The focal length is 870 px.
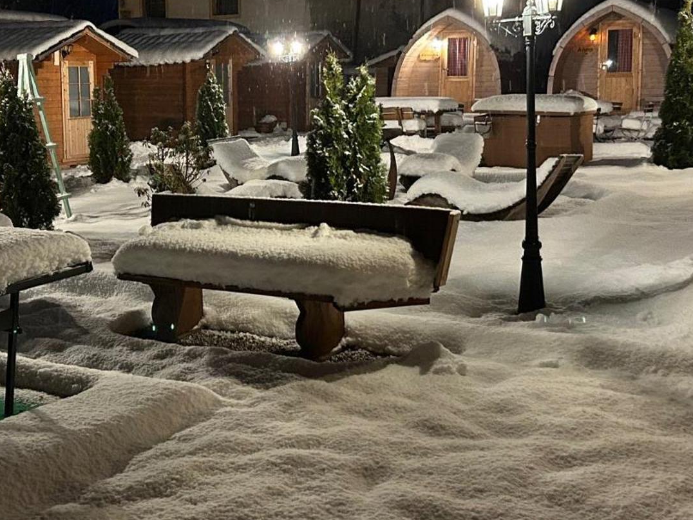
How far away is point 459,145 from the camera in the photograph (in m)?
14.0

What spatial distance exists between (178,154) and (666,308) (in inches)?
452

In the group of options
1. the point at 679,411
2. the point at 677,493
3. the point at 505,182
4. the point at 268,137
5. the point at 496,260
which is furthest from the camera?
the point at 268,137

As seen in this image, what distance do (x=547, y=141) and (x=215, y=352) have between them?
13.2 meters

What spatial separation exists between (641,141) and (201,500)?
20479mm

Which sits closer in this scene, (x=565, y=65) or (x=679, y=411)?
(x=679, y=411)

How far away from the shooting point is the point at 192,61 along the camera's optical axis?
22.6 m

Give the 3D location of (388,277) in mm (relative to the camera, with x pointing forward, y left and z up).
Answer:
(5650, -259, -105)

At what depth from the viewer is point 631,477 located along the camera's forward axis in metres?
4.08

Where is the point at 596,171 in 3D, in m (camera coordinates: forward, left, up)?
(16.12, -4.40, 1.60)

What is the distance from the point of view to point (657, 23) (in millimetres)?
23095

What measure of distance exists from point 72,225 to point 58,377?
698 centimetres

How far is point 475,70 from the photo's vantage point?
2722 cm

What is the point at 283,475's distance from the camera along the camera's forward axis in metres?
3.94

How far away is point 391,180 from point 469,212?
2.42 metres

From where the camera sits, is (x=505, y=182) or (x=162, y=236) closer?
(x=162, y=236)

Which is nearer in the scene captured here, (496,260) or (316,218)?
(316,218)

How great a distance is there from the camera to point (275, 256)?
5.66 metres

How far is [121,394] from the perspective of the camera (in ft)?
14.6

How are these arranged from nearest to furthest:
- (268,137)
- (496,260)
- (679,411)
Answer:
(679,411), (496,260), (268,137)

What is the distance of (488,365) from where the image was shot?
18.6 feet

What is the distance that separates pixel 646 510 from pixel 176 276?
333cm

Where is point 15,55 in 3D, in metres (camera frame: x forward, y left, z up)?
(16.77, 6.67, 4.11)
